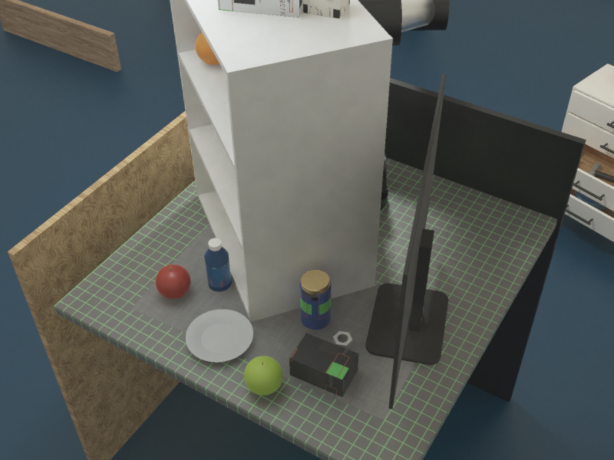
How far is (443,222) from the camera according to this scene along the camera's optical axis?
2.08 meters

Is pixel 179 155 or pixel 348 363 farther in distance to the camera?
pixel 179 155

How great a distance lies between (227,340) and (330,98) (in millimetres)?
628

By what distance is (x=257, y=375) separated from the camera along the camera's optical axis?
1.65 metres

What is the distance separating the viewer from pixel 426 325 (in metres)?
1.81

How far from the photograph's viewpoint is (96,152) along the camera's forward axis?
368.5cm

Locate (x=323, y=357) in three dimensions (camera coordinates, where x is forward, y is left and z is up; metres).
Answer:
(1.687, -0.035, -0.274)

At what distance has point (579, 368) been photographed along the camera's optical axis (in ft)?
9.05

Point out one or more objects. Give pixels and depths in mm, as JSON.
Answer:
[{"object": "bottle", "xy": [217, 266], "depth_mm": 1851}, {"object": "plate", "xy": [219, 335], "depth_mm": 1808}]

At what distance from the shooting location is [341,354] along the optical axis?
1693 mm

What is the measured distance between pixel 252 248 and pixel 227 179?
0.24 meters

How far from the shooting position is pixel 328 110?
4.961ft

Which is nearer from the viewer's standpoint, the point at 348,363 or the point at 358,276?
the point at 348,363

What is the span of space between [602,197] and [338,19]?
6.116 feet

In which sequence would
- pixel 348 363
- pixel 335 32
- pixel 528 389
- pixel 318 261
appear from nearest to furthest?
pixel 335 32
pixel 348 363
pixel 318 261
pixel 528 389

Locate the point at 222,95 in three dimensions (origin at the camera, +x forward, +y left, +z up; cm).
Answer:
(171.9, 18.4, 29.4)

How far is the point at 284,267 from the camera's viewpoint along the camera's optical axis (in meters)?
1.76

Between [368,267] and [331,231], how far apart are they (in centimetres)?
18.1
